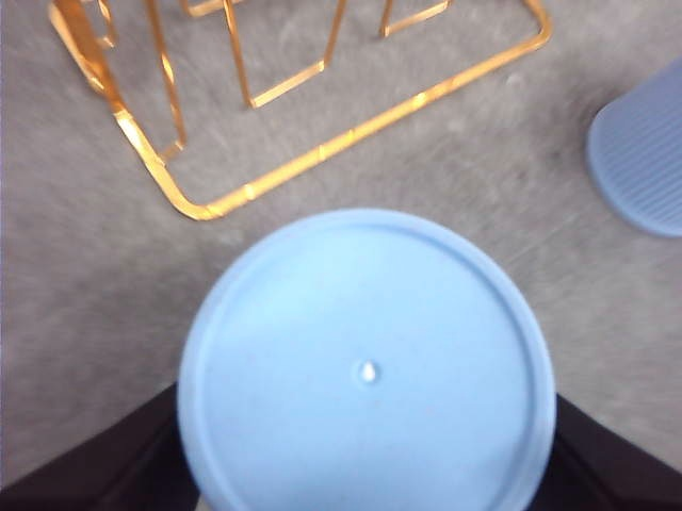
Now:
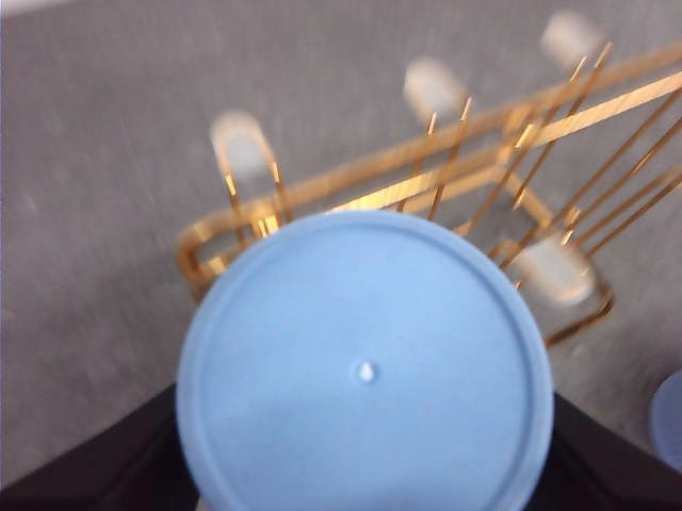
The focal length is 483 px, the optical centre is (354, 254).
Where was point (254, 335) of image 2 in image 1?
moved
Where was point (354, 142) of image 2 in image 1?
out of view
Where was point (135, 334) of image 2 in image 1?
out of view
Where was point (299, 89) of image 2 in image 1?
out of view
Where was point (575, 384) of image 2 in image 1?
[509, 111]
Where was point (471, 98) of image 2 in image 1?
out of view
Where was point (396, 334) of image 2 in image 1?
moved
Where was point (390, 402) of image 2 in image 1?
moved
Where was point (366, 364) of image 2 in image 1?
moved
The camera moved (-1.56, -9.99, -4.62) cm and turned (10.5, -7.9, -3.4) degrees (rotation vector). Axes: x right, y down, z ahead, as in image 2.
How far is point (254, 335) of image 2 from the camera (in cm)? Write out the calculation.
Match in image 1: it moved, so can't triangulate
Depth ≈ 7.9 cm
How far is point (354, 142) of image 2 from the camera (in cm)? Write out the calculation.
Match in image 1: out of view, so can't triangulate
Depth ≈ 37.0 cm
